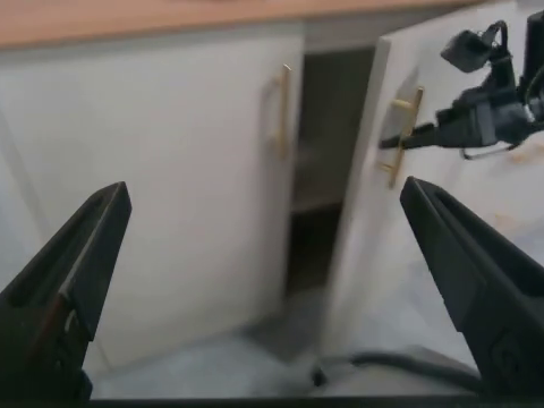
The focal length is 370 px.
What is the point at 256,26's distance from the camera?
0.519 metres

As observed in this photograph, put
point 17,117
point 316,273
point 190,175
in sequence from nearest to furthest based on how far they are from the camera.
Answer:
point 17,117 < point 190,175 < point 316,273

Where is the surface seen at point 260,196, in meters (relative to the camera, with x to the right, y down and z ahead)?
(-0.024, -0.014, 0.711)

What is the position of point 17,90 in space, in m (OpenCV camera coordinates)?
(-0.302, -0.136, 0.414)

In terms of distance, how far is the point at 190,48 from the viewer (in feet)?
1.604

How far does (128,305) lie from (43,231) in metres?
0.250

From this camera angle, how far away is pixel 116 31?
42.8 centimetres

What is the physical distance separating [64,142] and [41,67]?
0.100 meters

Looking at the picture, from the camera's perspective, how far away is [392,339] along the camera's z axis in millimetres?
990

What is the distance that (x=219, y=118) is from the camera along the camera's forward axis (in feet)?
1.875

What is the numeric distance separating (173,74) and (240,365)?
0.701 m

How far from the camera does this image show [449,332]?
1.011 m

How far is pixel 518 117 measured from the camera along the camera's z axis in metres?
0.403

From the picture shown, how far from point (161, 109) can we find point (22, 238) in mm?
281

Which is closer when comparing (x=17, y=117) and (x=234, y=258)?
(x=17, y=117)

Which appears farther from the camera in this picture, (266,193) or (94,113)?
(266,193)

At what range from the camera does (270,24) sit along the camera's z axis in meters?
0.526

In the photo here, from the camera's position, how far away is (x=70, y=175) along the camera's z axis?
50.5 centimetres

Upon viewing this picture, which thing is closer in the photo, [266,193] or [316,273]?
[266,193]

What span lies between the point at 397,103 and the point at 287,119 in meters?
0.193

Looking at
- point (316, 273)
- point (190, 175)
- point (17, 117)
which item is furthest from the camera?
point (316, 273)

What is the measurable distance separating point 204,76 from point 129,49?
108 mm

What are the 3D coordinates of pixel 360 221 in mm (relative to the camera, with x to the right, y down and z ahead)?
(137, 28, 592)
